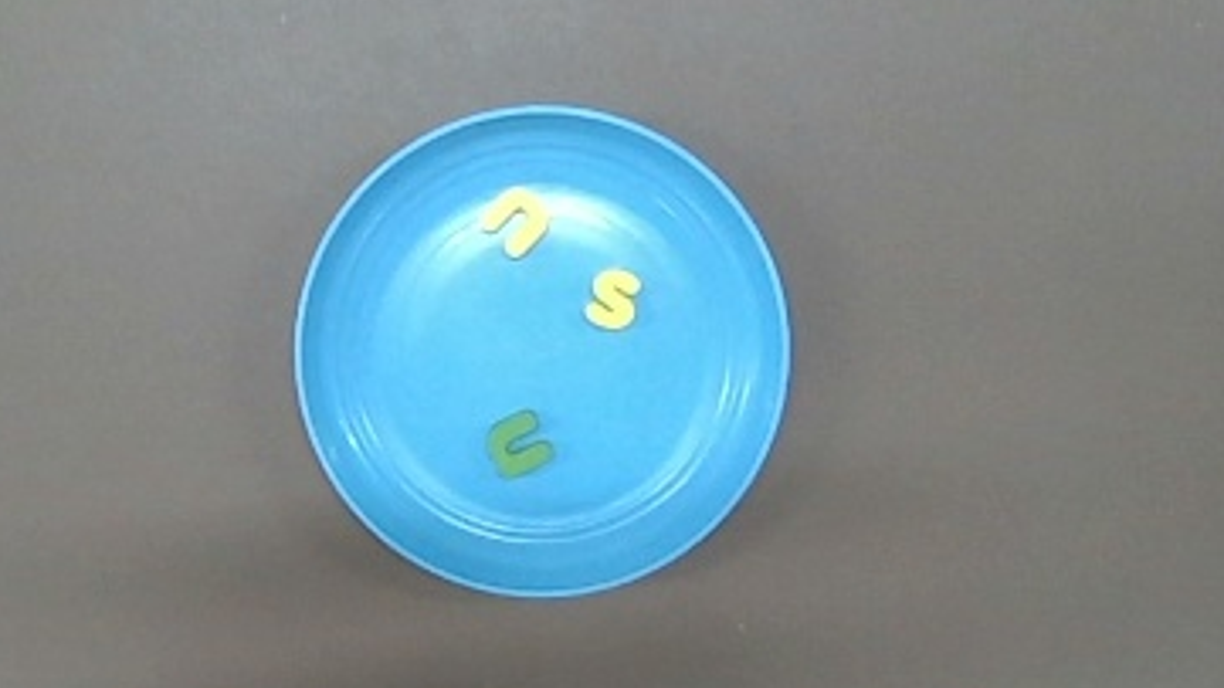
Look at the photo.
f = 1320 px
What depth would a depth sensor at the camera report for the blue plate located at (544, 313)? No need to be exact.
21 inches
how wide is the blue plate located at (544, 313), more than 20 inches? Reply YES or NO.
NO
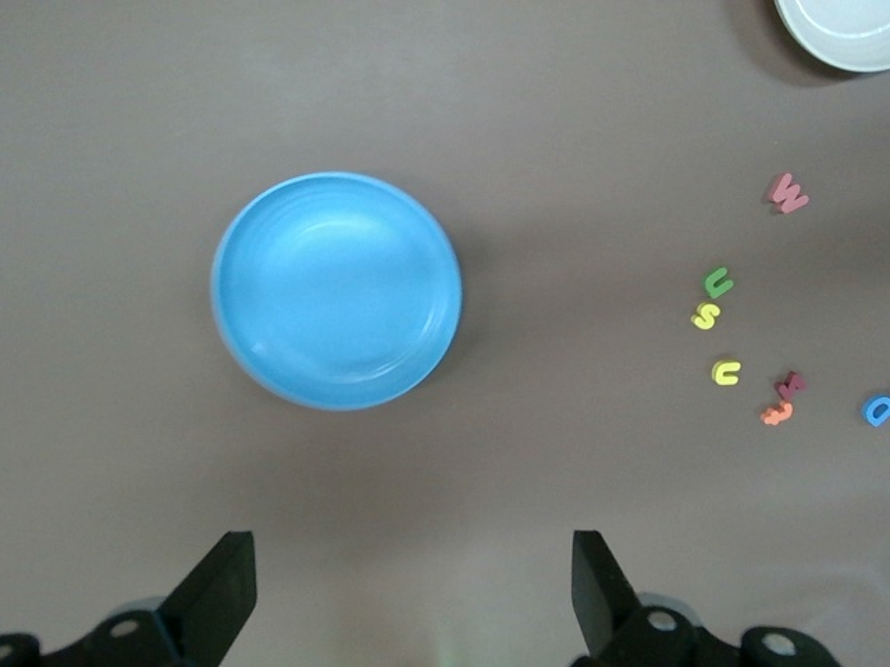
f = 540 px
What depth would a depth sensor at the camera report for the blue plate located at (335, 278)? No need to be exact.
18 inches
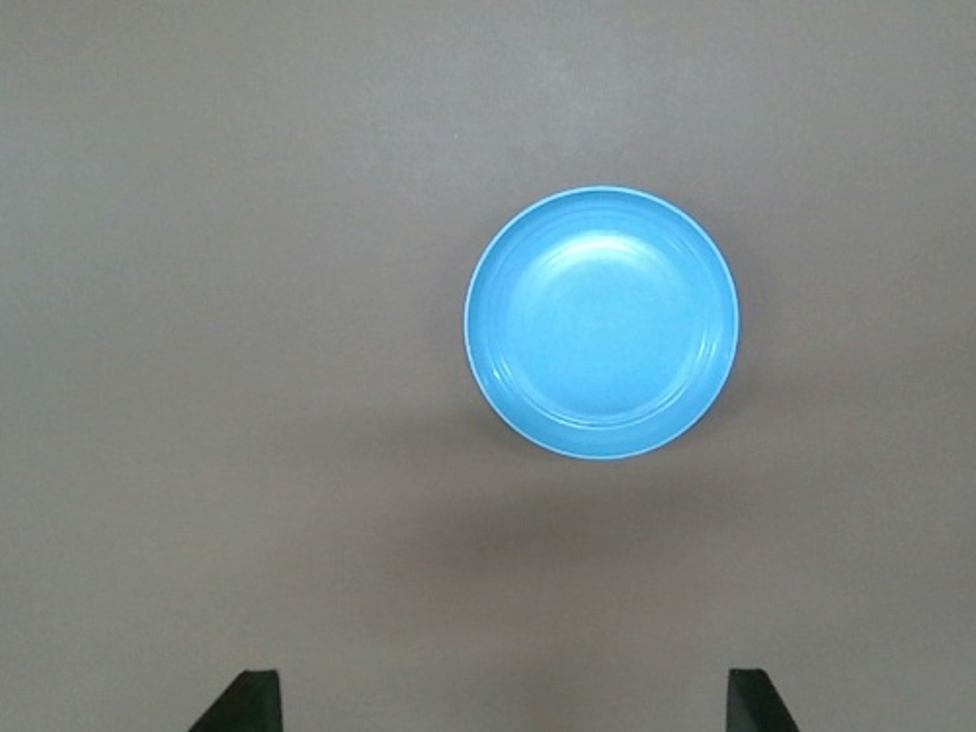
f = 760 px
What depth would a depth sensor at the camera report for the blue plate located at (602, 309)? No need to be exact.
22 inches
